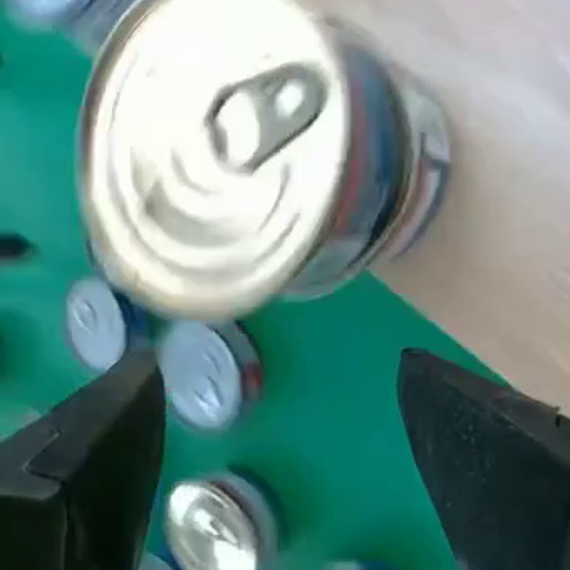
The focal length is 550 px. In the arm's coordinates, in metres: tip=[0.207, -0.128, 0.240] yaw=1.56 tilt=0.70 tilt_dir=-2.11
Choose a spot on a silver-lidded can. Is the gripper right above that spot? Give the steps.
Silver-lidded can: at (220, 527)
Where the gripper would land: (508, 301)
Error right in the image: about -0.180 m
Error up in the image: about -0.170 m
Image right, in the arm's axes = (cos(yaw), sin(yaw)) = (cos(1.56), sin(1.56)) = (0.011, 1.000)
Image up, in the arm's axes = (-sin(yaw), cos(yaw)) = (-1.000, 0.011)
Move = error right * image right + error up * image up = -0.180 * (0.011, 1.000) + (-0.170) * (-1.000, 0.011) = (0.168, -0.182) m
Target = tip + move = (0.207, -0.128) + (0.168, -0.182) = (0.375, -0.310) m
Distance to move = sqrt(0.168^2 + (-0.182)^2) = 0.248 m
Lined up (within 0.02 m)? 0.248 >= 0.02, so no
